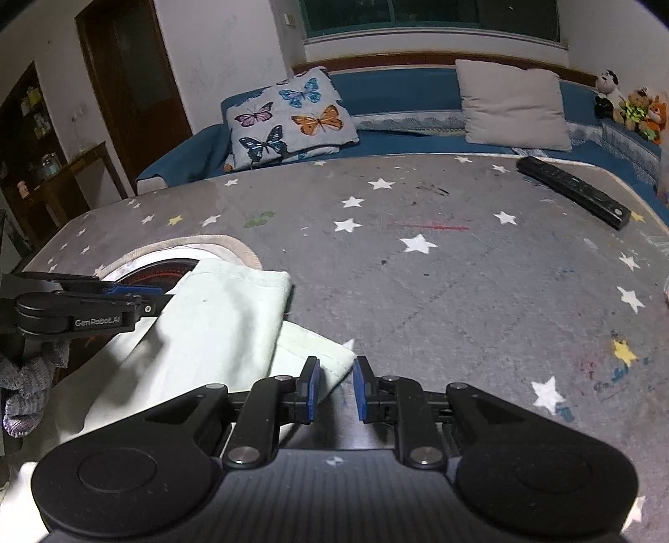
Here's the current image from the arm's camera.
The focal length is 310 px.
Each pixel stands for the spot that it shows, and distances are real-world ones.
[request] How far is point (189, 377) from point (567, 331)? Reply in plain English.
[reply] Just about 23.6 cm.
[request] Point (129, 162) vs point (567, 331), which is nearer the lens? Reply in plain English.
[reply] Point (567, 331), I think.
[request] Work out how far point (189, 377) is from the camera's viewpoint. Reply in plain English.
[reply] Close to 15.7 cm.
[request] Which has the larger distance to the camera, point (568, 229) or point (387, 438)? Reply in plain English.
[reply] Point (568, 229) is further.
[request] Which is farther from the spot the photo was taken from, point (483, 117) or point (127, 147)? Reply in plain English.
[reply] The more distant is point (127, 147).
[request] From point (129, 162), how far is point (483, 117)? Reply in plain English.
[reply] Just about 265.7 cm.
